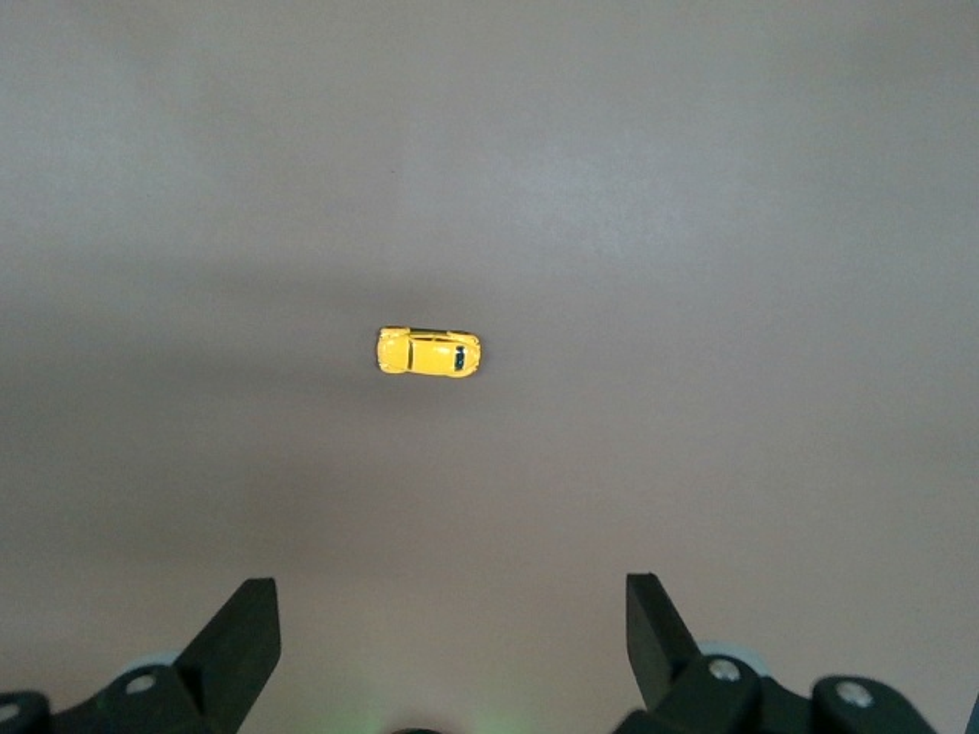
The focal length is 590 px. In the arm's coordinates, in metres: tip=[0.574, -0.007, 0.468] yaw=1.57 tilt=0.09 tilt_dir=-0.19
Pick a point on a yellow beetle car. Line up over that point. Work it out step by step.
Yellow beetle car: at (406, 350)
Going straight down, the gripper lands at: (486, 334)
Gap right in the picture ≈ -0.079 m
Gap up in the picture ≈ -0.010 m
Picture right, in the arm's axes = (cos(yaw), sin(yaw)) = (cos(1.57), sin(1.57)) = (0.001, 1.000)
Picture up, in the arm's axes = (-sin(yaw), cos(yaw)) = (-1.000, 0.001)
Move = gap right × picture right + gap up × picture up = -0.079 × (0.001, 1.000) + (-0.010) × (-1.000, 0.001) = (0.010, -0.079) m
Target = tip + move = (0.574, -0.007) + (0.010, -0.079) = (0.584, -0.086) m
Length of the move = √(0.010² + (-0.079)²) = 0.080 m
Already lined up (within 0.02 m)? 0.080 ≥ 0.02, so no
